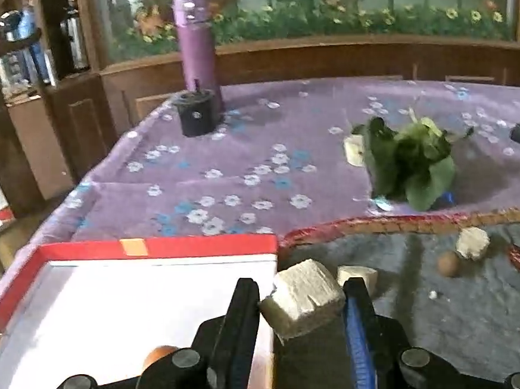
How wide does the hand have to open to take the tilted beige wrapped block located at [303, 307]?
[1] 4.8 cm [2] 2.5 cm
[2]

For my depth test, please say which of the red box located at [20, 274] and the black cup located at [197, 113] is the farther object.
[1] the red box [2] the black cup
[2]

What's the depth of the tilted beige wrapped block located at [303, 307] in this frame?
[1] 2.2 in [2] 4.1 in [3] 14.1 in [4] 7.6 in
[2]

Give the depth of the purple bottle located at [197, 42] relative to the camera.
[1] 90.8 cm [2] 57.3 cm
[2]

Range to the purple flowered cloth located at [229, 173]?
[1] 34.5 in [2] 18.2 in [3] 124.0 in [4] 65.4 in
[2]

